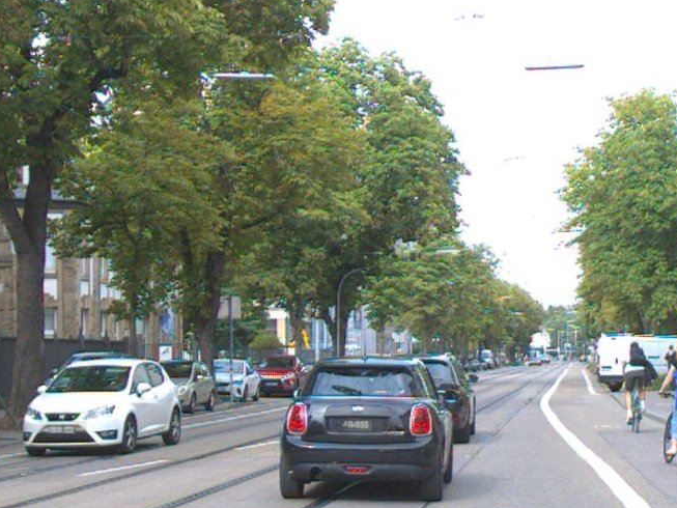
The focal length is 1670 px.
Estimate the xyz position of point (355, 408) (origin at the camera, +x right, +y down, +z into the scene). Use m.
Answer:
(0.16, 1.46, 16.45)

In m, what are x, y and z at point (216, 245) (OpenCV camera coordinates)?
(-3.44, -0.23, 47.81)

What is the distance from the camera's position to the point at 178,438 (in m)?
29.1

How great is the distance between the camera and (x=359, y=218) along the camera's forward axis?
238 ft

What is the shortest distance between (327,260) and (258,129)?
22131 mm

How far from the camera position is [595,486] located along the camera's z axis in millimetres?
18774

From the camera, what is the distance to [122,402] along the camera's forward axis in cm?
2663

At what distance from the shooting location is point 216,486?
19.0m

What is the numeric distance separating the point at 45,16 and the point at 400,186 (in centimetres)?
4984

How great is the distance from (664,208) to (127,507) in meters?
64.6

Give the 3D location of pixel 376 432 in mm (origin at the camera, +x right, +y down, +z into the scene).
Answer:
(381, 1679, 16400)

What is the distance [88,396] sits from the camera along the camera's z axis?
26.8 metres

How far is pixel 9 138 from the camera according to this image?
111 feet

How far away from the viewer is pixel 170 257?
171ft

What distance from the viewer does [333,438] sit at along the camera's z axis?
1652cm
